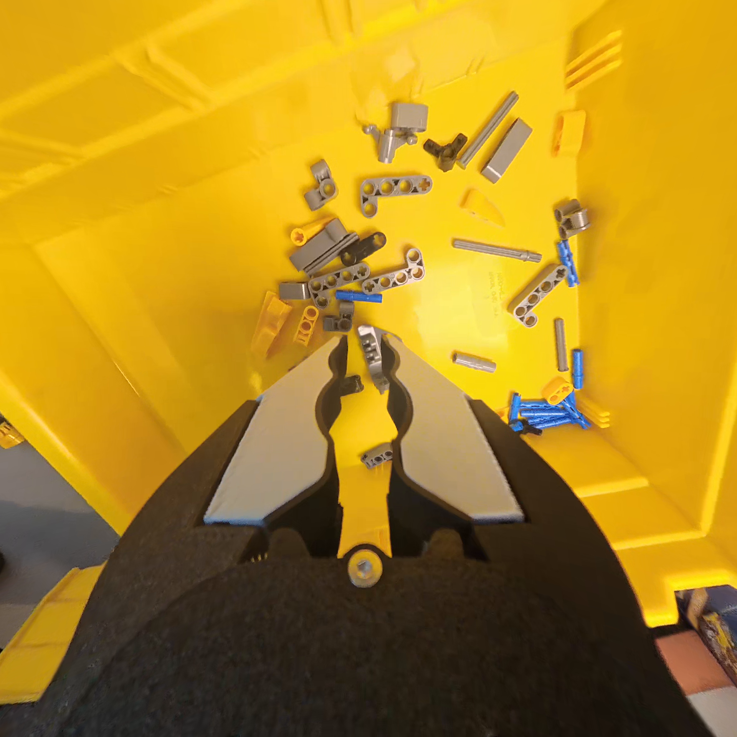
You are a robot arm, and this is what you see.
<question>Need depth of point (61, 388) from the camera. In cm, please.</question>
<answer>15.5 centimeters.</answer>
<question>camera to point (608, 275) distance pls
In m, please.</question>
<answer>0.137 meters.</answer>
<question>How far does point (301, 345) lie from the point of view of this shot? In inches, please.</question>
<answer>6.8 inches.</answer>
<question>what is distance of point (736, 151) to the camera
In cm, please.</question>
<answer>8.1 centimeters.</answer>
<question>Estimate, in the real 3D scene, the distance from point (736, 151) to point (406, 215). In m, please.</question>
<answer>0.102 meters.</answer>
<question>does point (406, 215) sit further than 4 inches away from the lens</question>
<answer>Yes.</answer>
